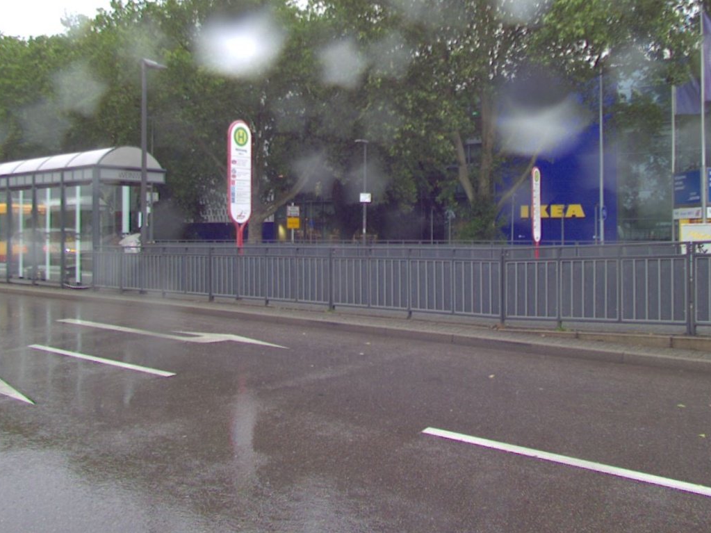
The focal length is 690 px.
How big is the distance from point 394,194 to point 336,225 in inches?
493

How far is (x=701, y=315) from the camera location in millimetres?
7239

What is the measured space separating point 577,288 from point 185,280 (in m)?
7.29

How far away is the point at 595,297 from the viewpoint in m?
7.94

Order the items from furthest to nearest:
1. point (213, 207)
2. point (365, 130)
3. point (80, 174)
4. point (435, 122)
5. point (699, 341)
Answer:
point (213, 207) > point (365, 130) > point (435, 122) > point (80, 174) > point (699, 341)

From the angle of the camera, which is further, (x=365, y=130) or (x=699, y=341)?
(x=365, y=130)

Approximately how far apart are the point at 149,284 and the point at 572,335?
8412 millimetres

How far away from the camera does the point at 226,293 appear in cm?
1196

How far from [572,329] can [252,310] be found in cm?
513

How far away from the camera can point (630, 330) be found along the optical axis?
7.78 m

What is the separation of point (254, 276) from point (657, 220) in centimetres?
5006

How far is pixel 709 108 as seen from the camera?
112ft

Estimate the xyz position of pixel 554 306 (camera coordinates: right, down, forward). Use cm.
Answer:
(233, 44, 824)

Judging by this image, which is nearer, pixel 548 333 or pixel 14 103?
pixel 548 333

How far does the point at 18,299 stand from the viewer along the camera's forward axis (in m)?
15.4

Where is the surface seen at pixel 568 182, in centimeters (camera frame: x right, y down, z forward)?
(1806, -697, 5884)

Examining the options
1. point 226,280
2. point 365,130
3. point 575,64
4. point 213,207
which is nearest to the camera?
point 226,280

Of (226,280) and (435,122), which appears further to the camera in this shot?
(435,122)

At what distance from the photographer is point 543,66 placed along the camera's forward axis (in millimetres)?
26803

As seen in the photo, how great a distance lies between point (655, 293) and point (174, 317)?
24.4ft

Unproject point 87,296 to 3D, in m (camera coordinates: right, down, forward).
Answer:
(-5.50, 0.59, 14.19)

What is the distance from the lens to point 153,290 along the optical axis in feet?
43.9

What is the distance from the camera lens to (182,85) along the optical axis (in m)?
40.2
